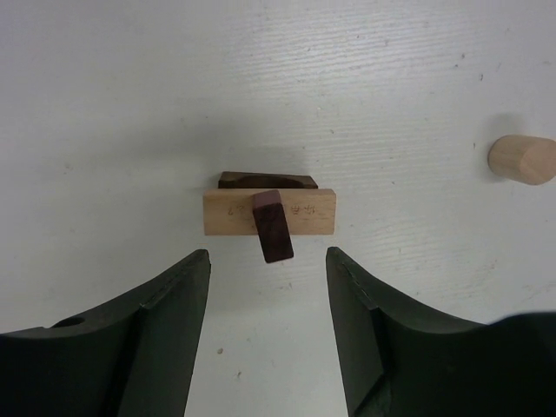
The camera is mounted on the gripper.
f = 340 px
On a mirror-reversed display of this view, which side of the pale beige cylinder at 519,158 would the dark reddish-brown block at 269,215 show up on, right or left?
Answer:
right
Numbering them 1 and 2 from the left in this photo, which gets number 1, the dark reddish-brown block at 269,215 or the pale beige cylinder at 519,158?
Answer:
the dark reddish-brown block
